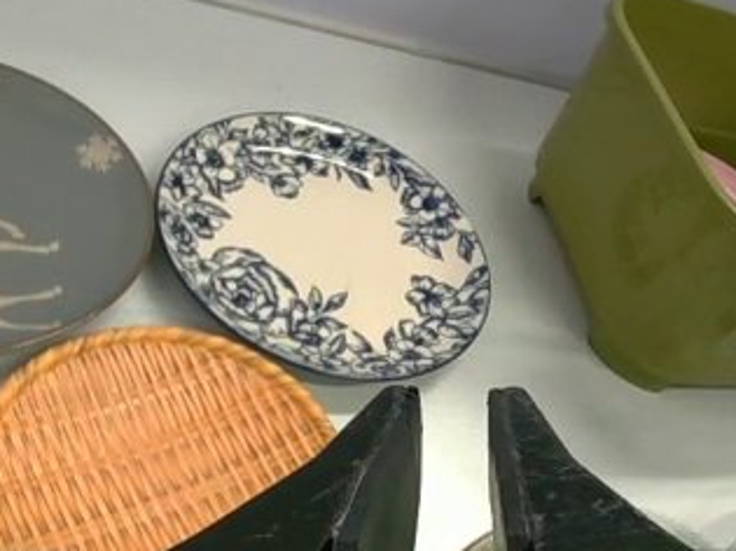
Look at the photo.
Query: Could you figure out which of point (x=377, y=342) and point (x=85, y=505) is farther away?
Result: Point (x=377, y=342).
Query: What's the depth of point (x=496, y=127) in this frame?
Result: About 759 mm.
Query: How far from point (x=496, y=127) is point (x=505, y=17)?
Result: About 114 mm.
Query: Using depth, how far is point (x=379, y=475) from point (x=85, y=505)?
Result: About 348 mm.
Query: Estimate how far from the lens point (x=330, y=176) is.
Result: About 628 mm.
